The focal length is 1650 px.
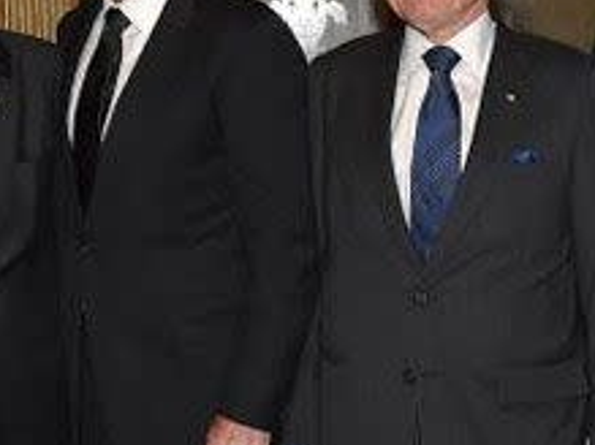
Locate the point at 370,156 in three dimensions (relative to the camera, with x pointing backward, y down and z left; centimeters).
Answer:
(-257, -10, -11)

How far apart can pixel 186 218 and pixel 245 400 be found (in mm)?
309

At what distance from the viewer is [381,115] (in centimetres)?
259

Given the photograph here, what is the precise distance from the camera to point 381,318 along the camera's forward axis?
2.54 metres

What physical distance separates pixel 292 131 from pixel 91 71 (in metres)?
0.38

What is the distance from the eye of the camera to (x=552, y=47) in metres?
2.56

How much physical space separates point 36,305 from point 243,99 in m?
0.49

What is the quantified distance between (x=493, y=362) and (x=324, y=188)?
40 cm

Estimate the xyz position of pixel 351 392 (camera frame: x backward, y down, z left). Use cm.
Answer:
(-258, 26, -8)

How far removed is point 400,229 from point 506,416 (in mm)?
329

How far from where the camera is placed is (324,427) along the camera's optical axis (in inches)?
104

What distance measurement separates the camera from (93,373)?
2776 mm

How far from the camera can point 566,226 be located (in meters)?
2.53

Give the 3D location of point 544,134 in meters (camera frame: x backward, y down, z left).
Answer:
(-2.50, -0.13, -0.38)

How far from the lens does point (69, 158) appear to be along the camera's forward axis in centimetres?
281

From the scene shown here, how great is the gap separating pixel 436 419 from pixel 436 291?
20cm

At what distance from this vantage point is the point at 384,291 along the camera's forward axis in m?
2.54

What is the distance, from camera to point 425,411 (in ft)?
8.28
